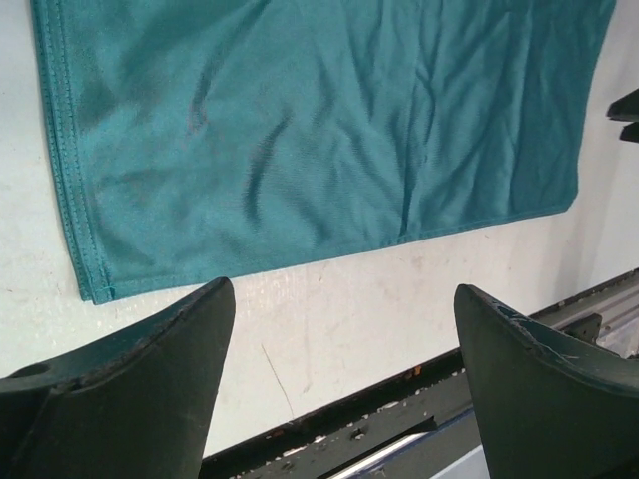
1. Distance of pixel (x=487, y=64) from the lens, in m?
Around 0.350 m.
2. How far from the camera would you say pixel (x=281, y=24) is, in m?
About 0.249 m.
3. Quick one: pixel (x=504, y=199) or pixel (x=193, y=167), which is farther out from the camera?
pixel (x=504, y=199)
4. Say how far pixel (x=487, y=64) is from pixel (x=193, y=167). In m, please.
The distance is about 0.259 m.
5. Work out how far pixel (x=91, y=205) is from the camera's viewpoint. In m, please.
Close to 0.221 m.
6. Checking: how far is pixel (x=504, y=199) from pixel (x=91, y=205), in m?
Roughly 0.347 m in a straight line.
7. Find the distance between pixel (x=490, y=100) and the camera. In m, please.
About 0.362 m from the camera.
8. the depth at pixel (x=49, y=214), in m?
Somewhere near 0.213 m.
